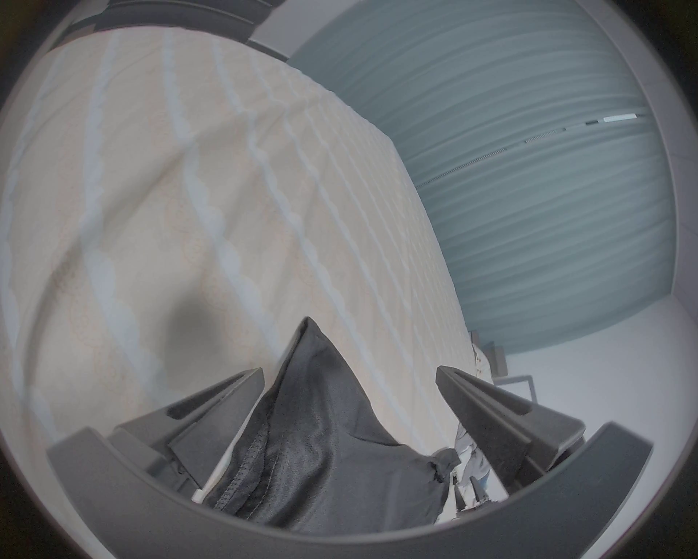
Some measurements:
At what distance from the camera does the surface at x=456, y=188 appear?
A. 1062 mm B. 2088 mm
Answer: A. 1062 mm
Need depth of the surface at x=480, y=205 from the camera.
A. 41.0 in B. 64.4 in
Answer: A. 41.0 in
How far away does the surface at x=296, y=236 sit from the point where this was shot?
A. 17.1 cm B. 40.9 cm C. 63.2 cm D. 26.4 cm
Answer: A. 17.1 cm
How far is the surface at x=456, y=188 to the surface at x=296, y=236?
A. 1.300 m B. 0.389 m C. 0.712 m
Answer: A. 1.300 m
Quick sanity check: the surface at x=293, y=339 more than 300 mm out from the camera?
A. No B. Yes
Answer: A. No
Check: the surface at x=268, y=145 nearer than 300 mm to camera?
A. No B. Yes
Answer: B. Yes
